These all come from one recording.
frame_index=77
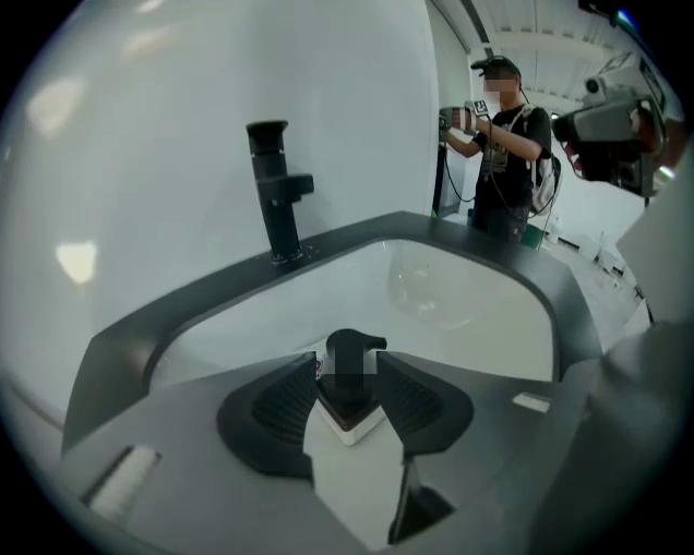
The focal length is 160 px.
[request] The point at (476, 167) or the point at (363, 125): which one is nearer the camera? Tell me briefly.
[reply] Looks like the point at (363, 125).
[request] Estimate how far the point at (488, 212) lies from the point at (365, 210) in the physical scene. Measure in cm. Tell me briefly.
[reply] roughly 76.7 cm
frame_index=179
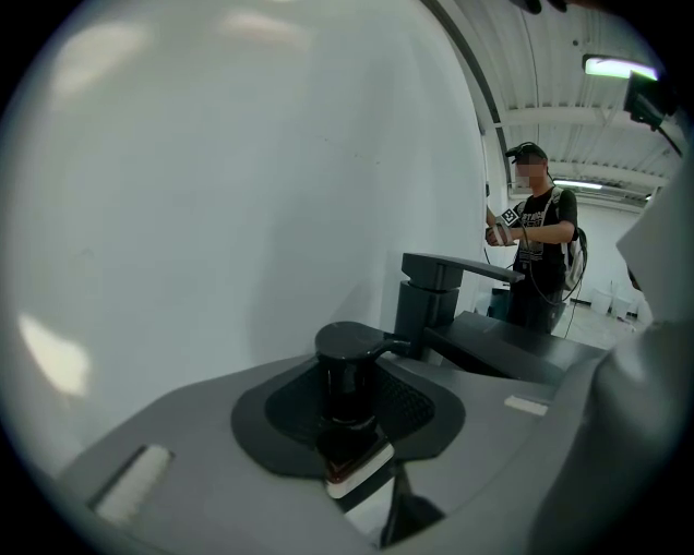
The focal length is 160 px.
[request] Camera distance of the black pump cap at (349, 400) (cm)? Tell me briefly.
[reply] Estimated at 9.4 cm.
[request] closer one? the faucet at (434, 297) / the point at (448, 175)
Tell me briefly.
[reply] Going with the faucet at (434, 297).
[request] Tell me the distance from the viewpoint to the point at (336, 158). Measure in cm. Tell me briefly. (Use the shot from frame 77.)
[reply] Maybe 29.4 cm.
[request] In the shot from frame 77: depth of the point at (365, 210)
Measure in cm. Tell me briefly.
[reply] The depth is 40.5 cm.
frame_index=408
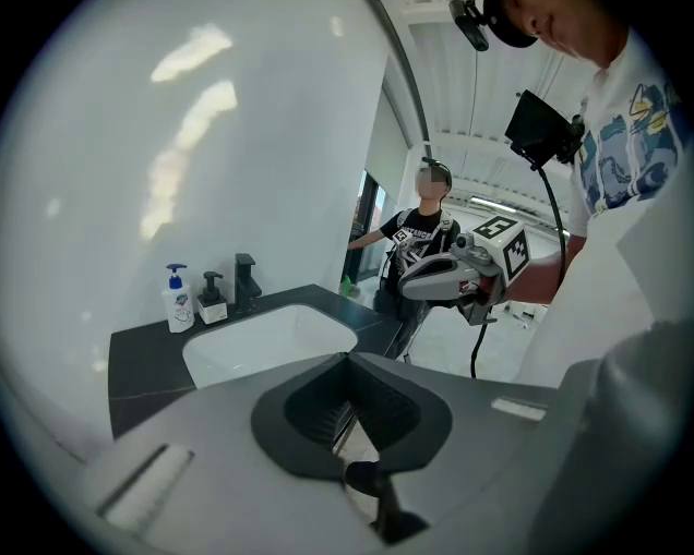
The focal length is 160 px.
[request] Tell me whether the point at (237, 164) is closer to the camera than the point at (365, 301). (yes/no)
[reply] Yes.
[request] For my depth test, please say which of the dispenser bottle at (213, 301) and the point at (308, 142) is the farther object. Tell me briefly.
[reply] It's the point at (308, 142).
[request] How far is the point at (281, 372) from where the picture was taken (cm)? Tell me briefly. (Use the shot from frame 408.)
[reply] 7.7 cm, roughly.
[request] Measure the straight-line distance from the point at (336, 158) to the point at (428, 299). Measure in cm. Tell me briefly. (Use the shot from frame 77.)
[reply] About 33.3 cm, straight-line.
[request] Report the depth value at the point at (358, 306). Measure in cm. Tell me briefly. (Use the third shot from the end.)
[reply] 30.2 cm.
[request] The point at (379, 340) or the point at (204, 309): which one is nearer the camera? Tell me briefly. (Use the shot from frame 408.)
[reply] The point at (204, 309) is the nearer one.
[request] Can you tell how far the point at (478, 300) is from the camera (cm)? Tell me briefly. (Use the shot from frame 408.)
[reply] The depth is 18.8 cm.
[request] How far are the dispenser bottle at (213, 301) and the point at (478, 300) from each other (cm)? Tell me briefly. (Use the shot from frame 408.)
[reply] About 56.7 cm apart.
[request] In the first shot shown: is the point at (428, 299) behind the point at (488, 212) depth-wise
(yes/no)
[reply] No.
